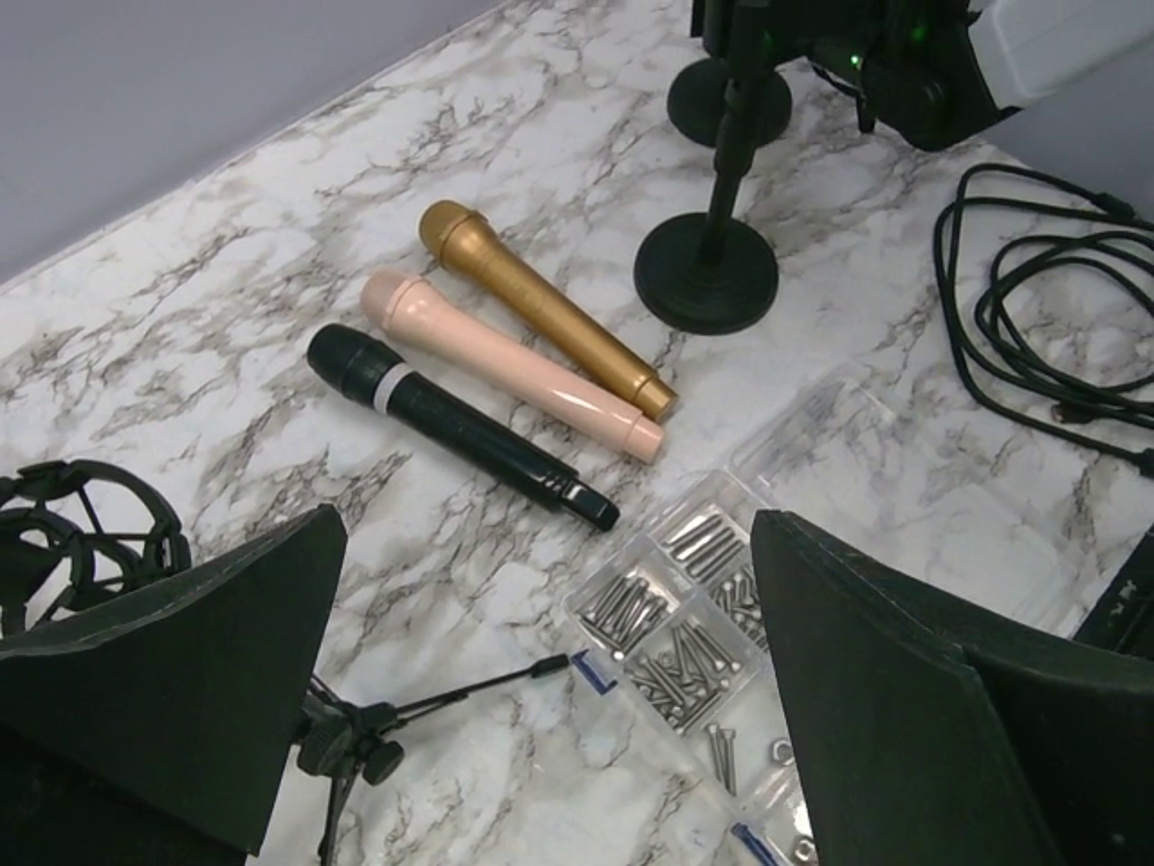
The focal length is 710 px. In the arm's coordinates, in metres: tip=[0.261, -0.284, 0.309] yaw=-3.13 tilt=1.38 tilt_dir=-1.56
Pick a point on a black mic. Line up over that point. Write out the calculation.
Black mic: pixel (354, 361)
Spot straight below the gripper: (564, 722)
Error right in the image ~ -0.141 m
Error up in the image ~ 0.215 m
Image right, in the arm's axes = (cos(yaw), sin(yaw)) = (cos(-3.13), sin(-3.13)) = (-1.000, -0.012)
Image up, in the arm's axes = (-sin(yaw), cos(yaw)) = (0.012, -1.000)
Move = error right * image right + error up * image up = -0.141 * (-1.000, -0.012) + 0.215 * (0.012, -1.000) = (0.144, -0.213) m
New position = tip + move = (0.261, -0.284) + (0.144, -0.213) = (0.405, -0.497) m
Length of the move = sqrt(0.144**2 + (-0.213)**2) = 0.257 m
Lined up before moving (within 0.02 m)? 0.257 >= 0.02, so no
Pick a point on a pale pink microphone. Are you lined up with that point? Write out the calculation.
Pale pink microphone: pixel (402, 305)
Spot straight below the gripper: (564, 722)
Error right in the image ~ -0.114 m
Error up in the image ~ 0.260 m
Image right, in the arm's axes = (cos(yaw), sin(yaw)) = (cos(-3.13), sin(-3.13)) = (-1.000, -0.012)
Image up, in the arm's axes = (-sin(yaw), cos(yaw)) = (0.012, -1.000)
Move = error right * image right + error up * image up = -0.114 * (-1.000, -0.012) + 0.260 * (0.012, -1.000) = (0.117, -0.259) m
New position = tip + move = (0.261, -0.284) + (0.117, -0.259) = (0.378, -0.543) m
Length of the move = sqrt(0.117**2 + (-0.259)**2) = 0.284 m
Lined up (within 0.02 m)? 0.284 >= 0.02, so no
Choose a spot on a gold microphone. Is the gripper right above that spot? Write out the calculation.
Gold microphone: pixel (458, 235)
Spot straight below the gripper: (564, 722)
Error right in the image ~ -0.080 m
Error up in the image ~ 0.323 m
Image right, in the arm's axes = (cos(yaw), sin(yaw)) = (cos(-3.13), sin(-3.13)) = (-1.000, -0.012)
Image up, in the arm's axes = (-sin(yaw), cos(yaw)) = (0.012, -1.000)
Move = error right * image right + error up * image up = -0.080 * (-1.000, -0.012) + 0.323 * (0.012, -1.000) = (0.084, -0.322) m
New position = tip + move = (0.261, -0.284) + (0.084, -0.322) = (0.345, -0.606) m
Length of the move = sqrt(0.084**2 + (-0.322)**2) = 0.333 m
Lined up (within 0.02 m)? 0.333 >= 0.02, so no
